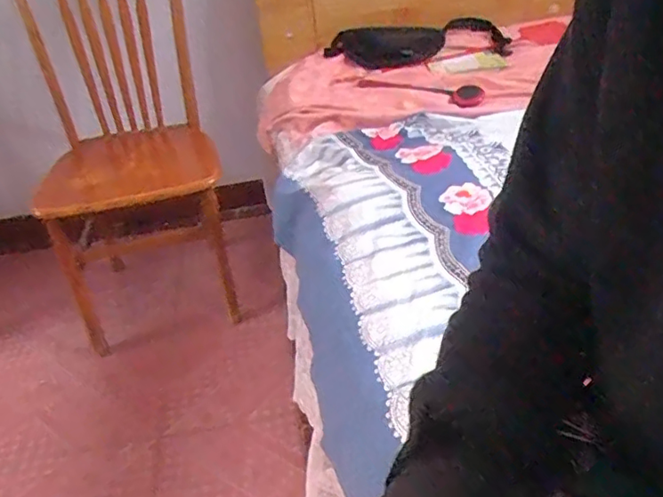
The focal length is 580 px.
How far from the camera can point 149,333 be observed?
1.462 m

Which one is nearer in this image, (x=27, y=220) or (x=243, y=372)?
(x=243, y=372)

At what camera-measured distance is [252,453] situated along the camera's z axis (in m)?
1.173

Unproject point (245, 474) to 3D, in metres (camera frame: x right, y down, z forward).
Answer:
(-0.170, 0.445, 1.132)

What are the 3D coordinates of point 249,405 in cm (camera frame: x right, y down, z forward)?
(-18.4, 35.4, 129.3)

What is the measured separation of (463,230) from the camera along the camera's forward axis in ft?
2.901

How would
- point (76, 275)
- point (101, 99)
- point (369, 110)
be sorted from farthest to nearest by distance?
point (76, 275) > point (369, 110) > point (101, 99)

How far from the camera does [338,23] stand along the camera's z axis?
5.023ft

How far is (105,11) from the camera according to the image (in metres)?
1.084

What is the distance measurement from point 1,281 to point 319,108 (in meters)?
1.051

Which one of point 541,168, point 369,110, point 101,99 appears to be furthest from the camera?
point 369,110

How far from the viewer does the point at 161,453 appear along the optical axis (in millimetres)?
1190

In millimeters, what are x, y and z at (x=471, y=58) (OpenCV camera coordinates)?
(352, -479, 1452)

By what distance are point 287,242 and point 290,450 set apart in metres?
0.443

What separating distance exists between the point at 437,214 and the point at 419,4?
0.706m

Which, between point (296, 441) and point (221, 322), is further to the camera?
point (221, 322)

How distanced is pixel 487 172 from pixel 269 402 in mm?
696

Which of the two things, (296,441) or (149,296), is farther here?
(149,296)

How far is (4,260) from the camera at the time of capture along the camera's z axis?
5.336ft

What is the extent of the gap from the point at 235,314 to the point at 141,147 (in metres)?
0.486

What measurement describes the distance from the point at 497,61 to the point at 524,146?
1.222 meters

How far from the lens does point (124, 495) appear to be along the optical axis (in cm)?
110.4

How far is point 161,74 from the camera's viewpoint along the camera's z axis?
1.383 metres
